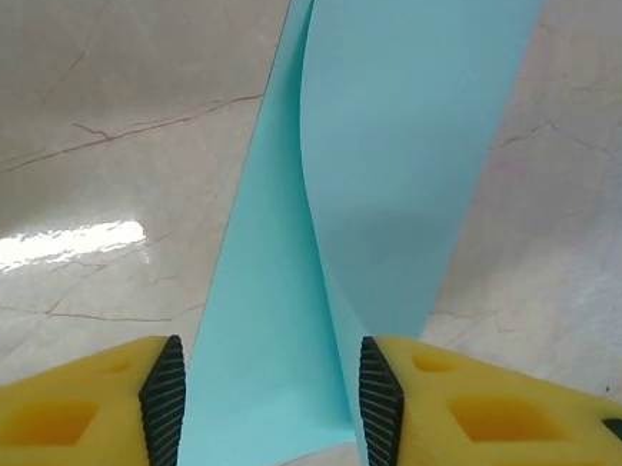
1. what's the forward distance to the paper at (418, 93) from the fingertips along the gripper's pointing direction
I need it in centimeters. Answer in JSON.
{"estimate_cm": 8.4}
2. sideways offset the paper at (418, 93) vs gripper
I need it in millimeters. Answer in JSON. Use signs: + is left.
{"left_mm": -43}
